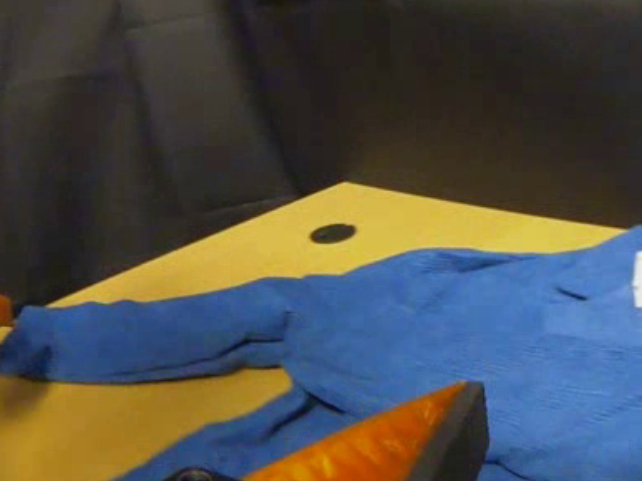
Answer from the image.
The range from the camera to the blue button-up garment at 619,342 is 11.4 in.
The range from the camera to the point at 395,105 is 23.3 in.
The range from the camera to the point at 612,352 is 11.0 in.
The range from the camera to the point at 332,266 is 20.2 in.
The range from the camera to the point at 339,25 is 23.1 in.
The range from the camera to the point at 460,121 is 21.1 in.
